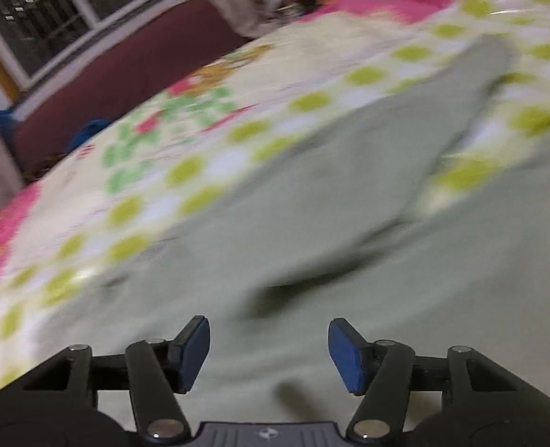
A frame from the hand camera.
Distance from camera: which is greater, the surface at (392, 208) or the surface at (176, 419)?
surface at (392, 208)
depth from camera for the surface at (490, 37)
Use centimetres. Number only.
46.0
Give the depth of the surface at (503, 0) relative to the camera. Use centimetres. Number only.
48.7
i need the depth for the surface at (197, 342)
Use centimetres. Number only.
11.8
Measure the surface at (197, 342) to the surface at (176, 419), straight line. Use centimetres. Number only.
5.7
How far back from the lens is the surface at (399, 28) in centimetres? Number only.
63.3
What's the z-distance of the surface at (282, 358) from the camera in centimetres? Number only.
19.0
